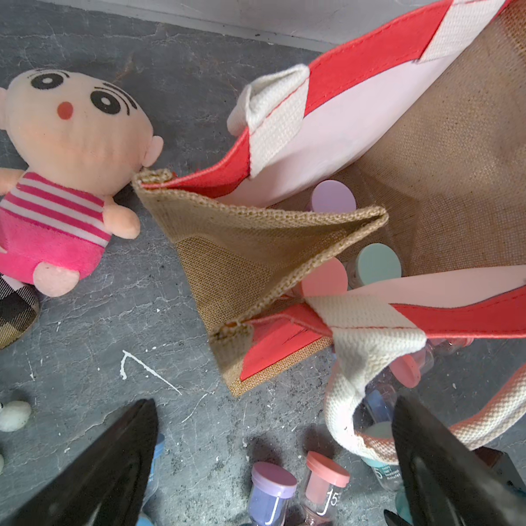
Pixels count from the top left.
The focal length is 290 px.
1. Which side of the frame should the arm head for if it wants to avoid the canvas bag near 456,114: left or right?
Left.
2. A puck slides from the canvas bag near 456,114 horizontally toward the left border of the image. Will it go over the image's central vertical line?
Yes.
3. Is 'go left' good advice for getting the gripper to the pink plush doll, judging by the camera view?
Yes.
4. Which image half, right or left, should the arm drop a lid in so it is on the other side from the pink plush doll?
Right.
